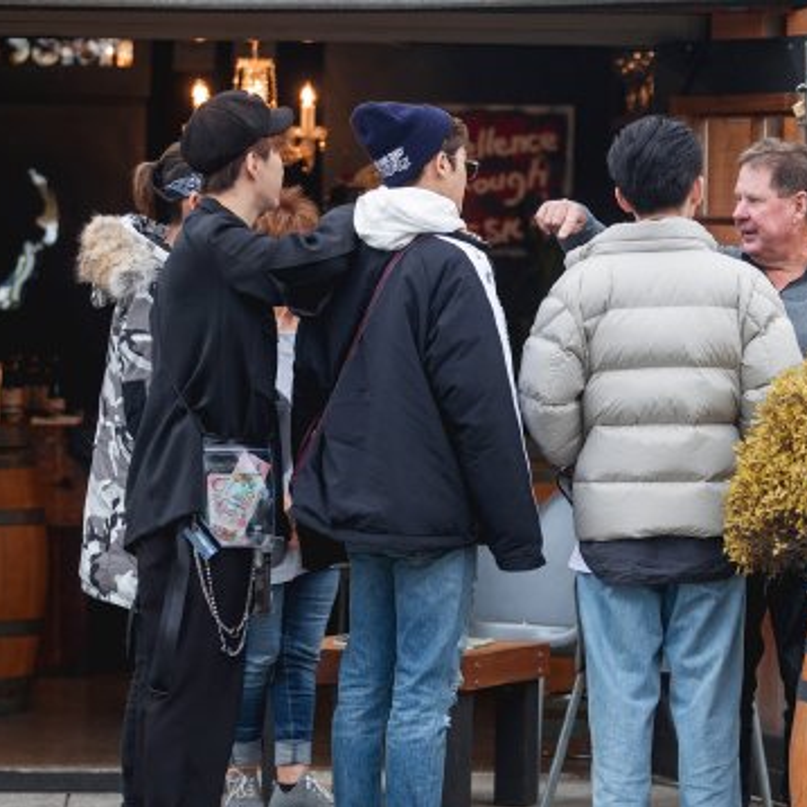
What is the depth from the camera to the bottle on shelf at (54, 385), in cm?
1287.3
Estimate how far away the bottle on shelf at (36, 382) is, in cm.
1218.9
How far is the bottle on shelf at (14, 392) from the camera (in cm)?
1196.5
